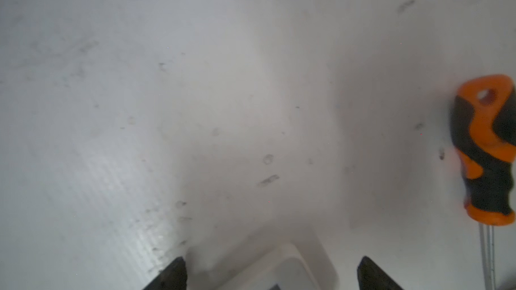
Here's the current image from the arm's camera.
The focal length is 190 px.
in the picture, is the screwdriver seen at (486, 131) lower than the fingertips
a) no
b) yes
a)
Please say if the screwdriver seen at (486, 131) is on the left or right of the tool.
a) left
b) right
b)
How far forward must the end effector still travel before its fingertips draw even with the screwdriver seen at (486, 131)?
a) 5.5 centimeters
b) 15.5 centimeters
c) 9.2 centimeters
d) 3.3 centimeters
d)
